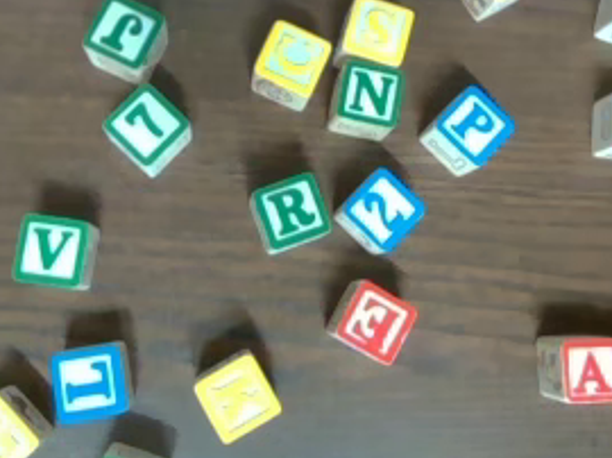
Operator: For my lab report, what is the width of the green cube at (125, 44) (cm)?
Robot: 3.4
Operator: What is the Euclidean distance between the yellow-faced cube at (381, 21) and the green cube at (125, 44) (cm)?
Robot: 12.3
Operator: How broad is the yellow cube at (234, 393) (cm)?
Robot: 3.0
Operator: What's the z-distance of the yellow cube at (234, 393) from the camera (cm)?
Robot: 33.1
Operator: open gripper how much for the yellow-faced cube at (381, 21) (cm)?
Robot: 3.1
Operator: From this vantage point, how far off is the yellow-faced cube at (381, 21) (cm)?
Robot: 35.9
